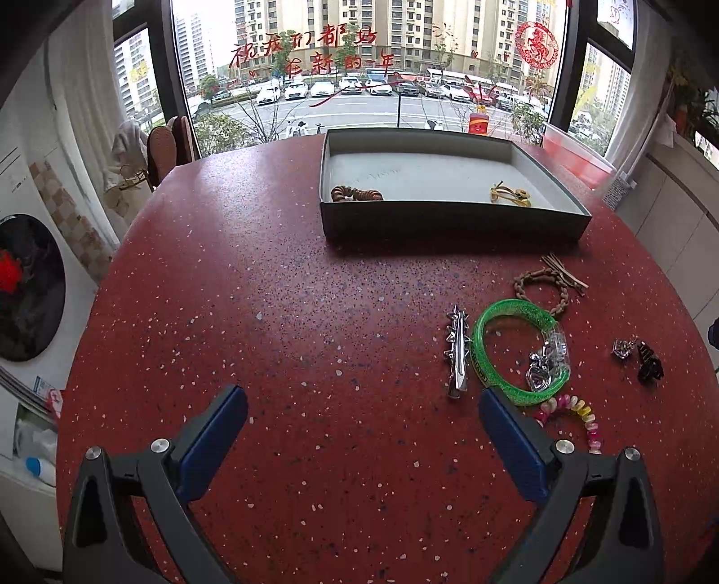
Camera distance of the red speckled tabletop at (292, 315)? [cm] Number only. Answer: 18.6
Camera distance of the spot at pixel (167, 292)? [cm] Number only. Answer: 19.9
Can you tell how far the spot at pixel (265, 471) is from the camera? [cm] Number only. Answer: 12.4
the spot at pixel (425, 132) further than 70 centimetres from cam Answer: No
